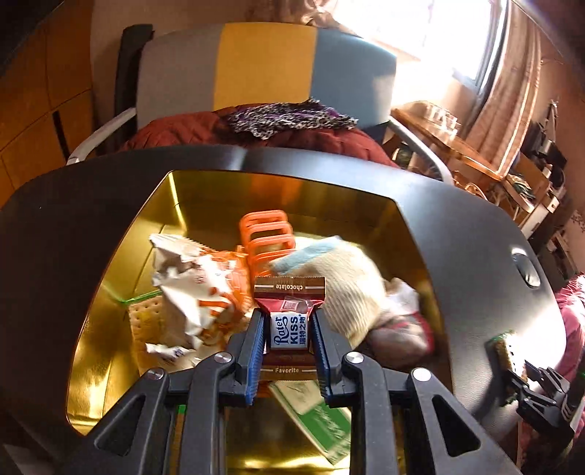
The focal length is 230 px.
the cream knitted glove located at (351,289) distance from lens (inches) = 5.1
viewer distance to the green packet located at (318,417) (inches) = 4.3
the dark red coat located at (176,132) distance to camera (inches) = 22.7
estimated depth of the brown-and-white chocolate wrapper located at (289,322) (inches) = 4.3
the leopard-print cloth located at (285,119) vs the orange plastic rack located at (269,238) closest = orange plastic rack
